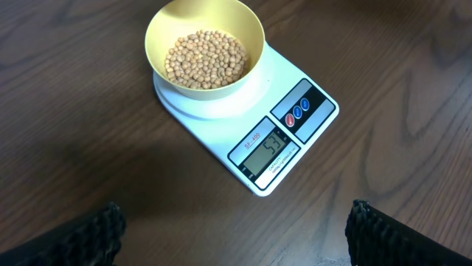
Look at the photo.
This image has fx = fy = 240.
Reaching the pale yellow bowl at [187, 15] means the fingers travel 2 in left, 3 in up and 9 in forward.
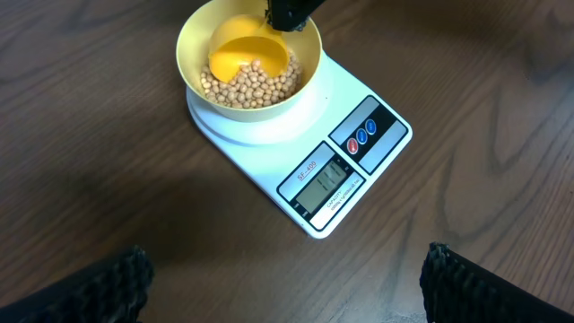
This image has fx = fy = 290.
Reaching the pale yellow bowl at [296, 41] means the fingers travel 0 in right, 2 in up and 9 in forward.
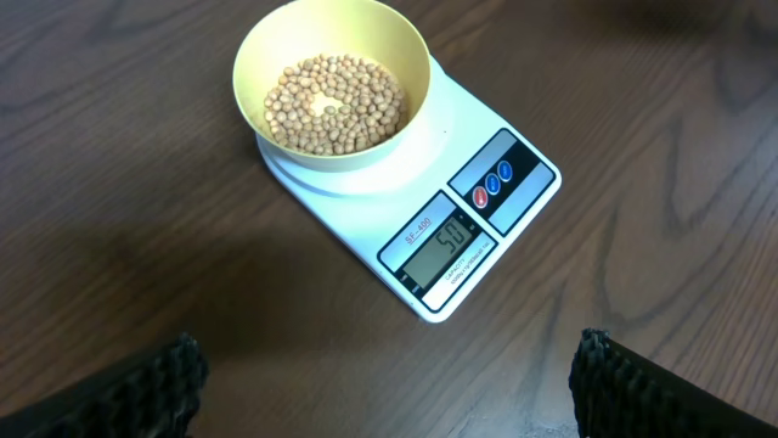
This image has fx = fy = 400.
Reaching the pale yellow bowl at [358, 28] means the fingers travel 1 in left, 3 in up and 9 in forward.
